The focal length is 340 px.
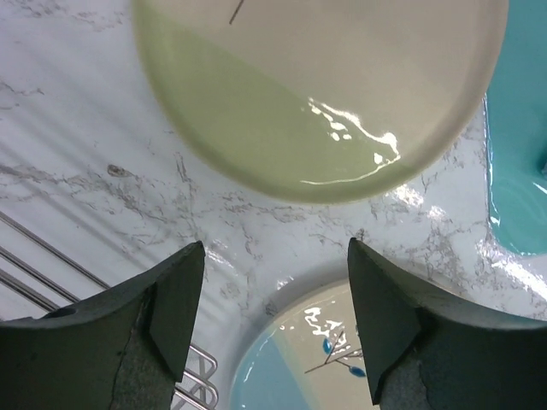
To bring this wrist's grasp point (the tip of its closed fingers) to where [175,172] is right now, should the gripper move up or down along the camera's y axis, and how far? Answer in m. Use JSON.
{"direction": "up", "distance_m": 0.040}

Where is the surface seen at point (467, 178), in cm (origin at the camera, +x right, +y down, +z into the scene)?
(12.9, -1.9, 22.6)

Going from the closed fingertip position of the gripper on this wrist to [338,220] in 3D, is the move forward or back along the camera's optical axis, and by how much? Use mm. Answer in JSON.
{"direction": "forward", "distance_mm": 76}

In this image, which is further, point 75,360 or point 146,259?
point 146,259

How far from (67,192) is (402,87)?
221 mm

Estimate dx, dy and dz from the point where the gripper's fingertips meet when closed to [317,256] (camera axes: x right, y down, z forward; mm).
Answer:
(28, 16, 81)

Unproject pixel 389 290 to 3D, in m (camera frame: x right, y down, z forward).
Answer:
(0.031, 0.023, 0.092)

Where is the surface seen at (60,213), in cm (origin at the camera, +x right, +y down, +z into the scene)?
(-13.9, 0.5, 21.1)

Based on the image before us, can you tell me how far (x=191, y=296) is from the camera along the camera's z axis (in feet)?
0.404

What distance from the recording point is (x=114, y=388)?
6.9 cm

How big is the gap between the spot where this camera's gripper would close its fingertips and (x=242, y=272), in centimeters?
8.7

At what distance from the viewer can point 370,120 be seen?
0.213 metres

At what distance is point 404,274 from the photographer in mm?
101

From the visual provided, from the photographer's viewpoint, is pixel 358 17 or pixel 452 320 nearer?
pixel 452 320

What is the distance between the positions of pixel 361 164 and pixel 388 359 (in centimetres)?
14.5

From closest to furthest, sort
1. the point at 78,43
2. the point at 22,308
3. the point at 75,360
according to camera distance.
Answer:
1. the point at 75,360
2. the point at 78,43
3. the point at 22,308

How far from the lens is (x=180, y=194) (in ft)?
0.702

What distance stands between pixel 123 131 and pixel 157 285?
0.144m

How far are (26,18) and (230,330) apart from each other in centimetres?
22.6

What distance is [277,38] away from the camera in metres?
0.199

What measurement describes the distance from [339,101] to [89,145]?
6.17 inches

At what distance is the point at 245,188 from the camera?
0.710 ft

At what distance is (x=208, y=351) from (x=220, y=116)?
0.164 metres

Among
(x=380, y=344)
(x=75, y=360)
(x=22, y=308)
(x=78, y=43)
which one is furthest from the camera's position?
(x=22, y=308)

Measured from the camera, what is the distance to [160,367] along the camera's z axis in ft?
0.303

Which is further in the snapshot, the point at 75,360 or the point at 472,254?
the point at 472,254

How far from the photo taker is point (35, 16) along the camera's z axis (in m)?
0.186
